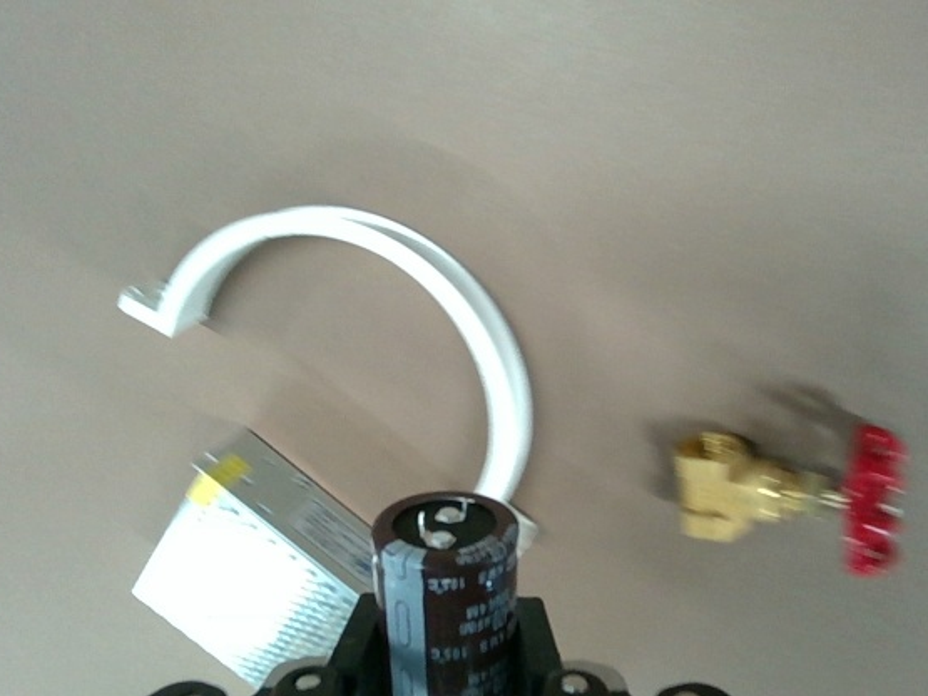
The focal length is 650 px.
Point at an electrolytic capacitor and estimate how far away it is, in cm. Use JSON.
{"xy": [445, 613], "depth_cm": 12.5}
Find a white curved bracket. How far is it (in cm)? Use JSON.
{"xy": [458, 298], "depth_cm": 23.1}
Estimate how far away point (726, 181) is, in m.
0.214
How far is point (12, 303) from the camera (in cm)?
31.8
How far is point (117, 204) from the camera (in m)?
0.280
